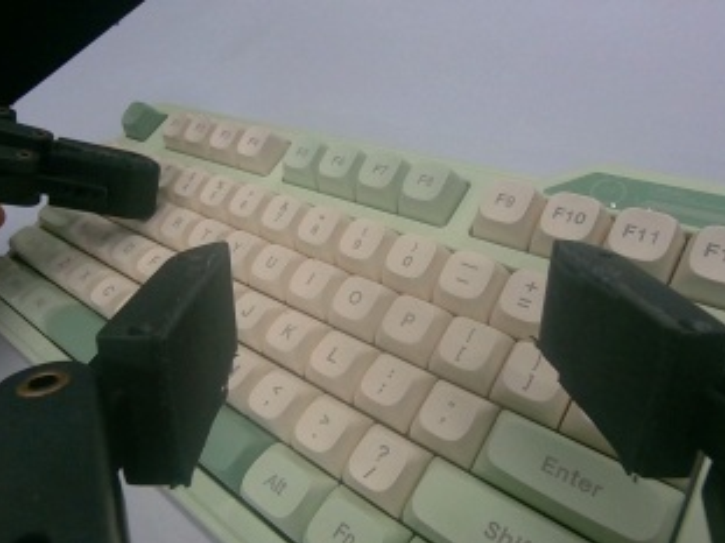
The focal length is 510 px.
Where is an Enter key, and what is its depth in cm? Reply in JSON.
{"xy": [621, 506], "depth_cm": 10.5}
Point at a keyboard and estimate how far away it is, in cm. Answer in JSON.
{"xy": [404, 443], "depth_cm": 12.8}
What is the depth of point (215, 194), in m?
0.206
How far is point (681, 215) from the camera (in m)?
0.139
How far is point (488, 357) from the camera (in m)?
0.132
